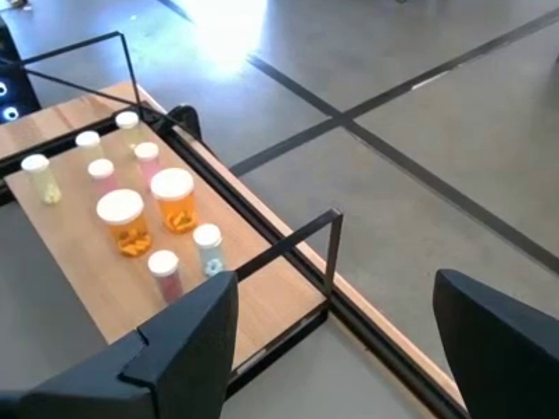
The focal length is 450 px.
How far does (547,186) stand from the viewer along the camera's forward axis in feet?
6.043

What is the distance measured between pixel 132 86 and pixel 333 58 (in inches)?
78.11

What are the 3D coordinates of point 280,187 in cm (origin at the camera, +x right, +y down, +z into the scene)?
(0.8, -8.7, 185.4)

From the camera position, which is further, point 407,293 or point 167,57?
point 167,57

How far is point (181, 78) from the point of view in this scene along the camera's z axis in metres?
2.458

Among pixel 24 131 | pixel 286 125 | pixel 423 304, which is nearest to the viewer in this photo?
pixel 24 131

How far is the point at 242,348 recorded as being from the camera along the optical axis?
43.0 centimetres

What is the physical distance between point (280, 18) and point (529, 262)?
2194mm

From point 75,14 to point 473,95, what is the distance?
255.0 centimetres

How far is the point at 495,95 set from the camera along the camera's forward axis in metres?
2.338

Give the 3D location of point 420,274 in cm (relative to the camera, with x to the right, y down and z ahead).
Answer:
(49.4, 22.5, 154.2)

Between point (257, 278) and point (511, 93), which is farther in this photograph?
point (511, 93)

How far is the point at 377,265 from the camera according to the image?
1569 mm

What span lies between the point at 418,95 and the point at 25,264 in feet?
7.134

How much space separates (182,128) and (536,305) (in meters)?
1.320

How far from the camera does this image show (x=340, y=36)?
9.182ft

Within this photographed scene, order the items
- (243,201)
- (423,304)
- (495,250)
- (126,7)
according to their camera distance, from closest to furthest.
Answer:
1. (243,201)
2. (423,304)
3. (495,250)
4. (126,7)

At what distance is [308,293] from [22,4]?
11.440ft

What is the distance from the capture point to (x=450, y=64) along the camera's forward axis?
100.83 inches

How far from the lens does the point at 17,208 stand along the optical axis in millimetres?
622

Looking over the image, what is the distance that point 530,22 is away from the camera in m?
2.936

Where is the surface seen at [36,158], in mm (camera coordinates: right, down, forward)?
(-304, -63, 579)

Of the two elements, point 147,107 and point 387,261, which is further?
point 387,261
